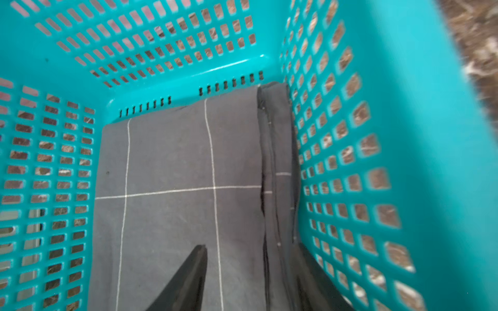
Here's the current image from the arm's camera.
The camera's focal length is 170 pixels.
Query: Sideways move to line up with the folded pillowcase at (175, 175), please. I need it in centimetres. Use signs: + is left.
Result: +6.7
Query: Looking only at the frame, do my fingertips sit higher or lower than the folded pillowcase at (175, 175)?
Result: lower
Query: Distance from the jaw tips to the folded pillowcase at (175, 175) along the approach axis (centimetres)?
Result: 7.3
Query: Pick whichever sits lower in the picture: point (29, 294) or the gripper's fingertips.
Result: point (29, 294)
